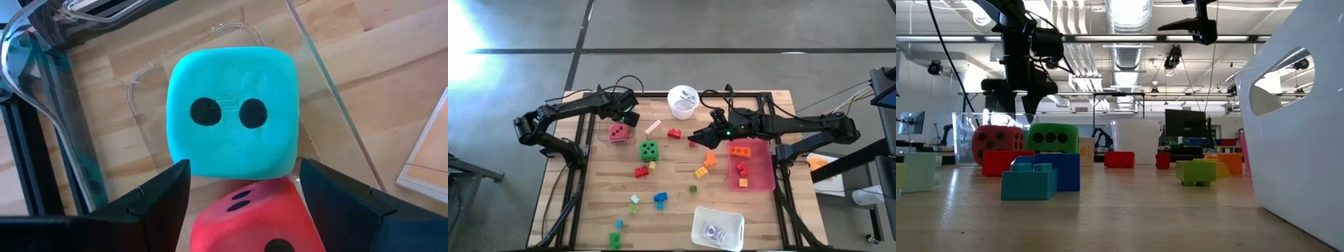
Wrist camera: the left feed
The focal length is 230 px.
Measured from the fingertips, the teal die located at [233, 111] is 3.6 cm away.
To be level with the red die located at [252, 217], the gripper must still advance 0.9 cm.
